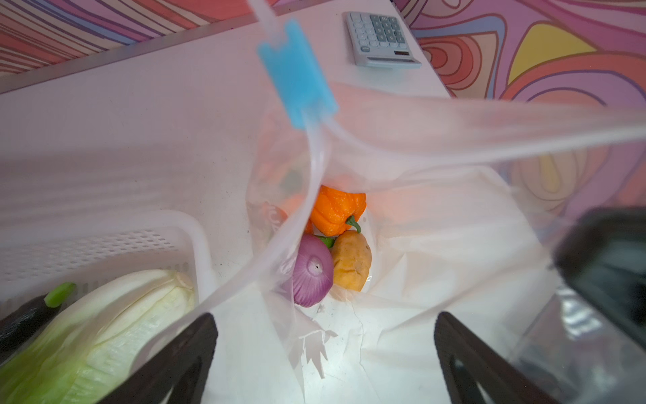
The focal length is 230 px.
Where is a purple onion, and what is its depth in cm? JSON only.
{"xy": [312, 276], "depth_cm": 25.6}
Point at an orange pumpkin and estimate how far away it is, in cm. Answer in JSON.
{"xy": [337, 210], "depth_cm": 29.2}
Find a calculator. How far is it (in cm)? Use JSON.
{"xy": [383, 38], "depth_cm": 44.2}
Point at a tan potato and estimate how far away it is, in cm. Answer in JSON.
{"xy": [351, 264], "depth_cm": 29.8}
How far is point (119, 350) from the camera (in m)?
0.193
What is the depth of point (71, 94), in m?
0.314
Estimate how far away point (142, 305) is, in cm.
20.9
